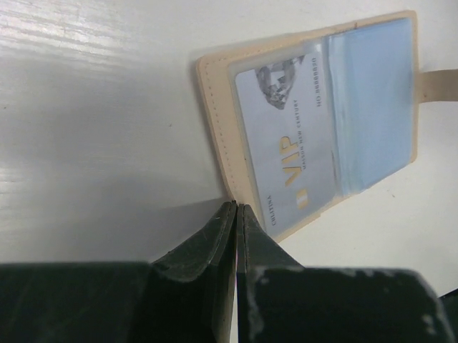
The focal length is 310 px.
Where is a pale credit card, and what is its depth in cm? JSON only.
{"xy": [281, 91], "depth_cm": 15.7}
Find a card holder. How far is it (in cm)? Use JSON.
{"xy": [315, 94], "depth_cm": 16.9}
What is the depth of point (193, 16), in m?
0.129
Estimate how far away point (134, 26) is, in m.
0.118
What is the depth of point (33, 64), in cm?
10.5
